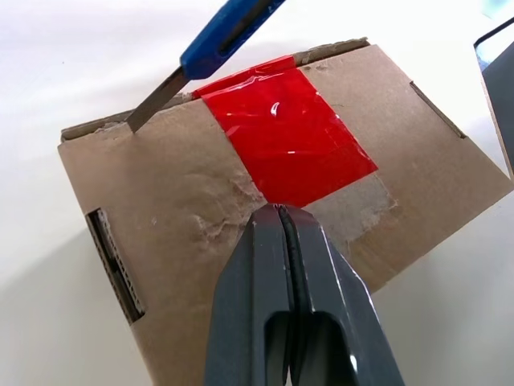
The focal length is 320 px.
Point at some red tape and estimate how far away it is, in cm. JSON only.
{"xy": [299, 152], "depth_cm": 12.5}
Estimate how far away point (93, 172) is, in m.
0.107
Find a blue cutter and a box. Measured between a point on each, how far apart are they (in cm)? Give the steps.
Blue cutter: at (239, 18), depth ≈ 9.2 cm
Box: at (169, 195), depth ≈ 10.7 cm
Offset across the image ≈ 5.7 cm
Depth offset = 10.7 - 9.2 = 1.5 cm
Total distance = √(offset across the image² + depth offset²) = √(5.7² + 1.5²) = 5.9 cm
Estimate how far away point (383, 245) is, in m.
0.112
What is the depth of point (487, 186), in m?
0.130
